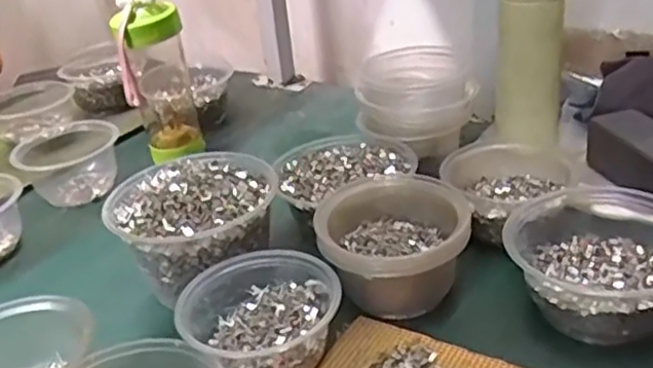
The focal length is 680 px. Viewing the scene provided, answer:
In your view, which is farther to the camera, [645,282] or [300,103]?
[300,103]

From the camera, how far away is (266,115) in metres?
0.919

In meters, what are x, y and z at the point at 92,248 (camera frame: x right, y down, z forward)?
(-0.232, 0.064, 0.681)

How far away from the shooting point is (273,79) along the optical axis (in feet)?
3.252

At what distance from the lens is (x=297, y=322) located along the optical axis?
1.581 ft

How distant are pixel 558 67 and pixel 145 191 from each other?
413 mm

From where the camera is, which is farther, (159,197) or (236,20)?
(236,20)

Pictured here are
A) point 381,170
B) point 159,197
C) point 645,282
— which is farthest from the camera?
point 381,170

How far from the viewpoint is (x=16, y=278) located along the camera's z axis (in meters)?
0.651

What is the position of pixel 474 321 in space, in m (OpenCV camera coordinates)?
(0.130, 0.121, 0.602)

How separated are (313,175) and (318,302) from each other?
6.35 inches

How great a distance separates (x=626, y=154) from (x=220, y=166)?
36.6 cm

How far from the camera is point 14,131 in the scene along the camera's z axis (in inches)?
33.93

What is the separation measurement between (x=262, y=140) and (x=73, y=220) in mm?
228

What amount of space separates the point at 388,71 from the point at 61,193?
39.3 cm

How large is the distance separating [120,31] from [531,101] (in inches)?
16.94

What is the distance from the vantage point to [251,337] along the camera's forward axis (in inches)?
18.55

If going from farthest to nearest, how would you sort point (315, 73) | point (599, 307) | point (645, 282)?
point (315, 73)
point (645, 282)
point (599, 307)

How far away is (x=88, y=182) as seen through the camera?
2.606ft

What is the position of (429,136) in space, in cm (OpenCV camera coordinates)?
(10.1, -4.7, 66.8)

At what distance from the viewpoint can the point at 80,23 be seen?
1.392 metres

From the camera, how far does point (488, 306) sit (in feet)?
1.954

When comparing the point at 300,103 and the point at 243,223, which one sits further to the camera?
the point at 300,103
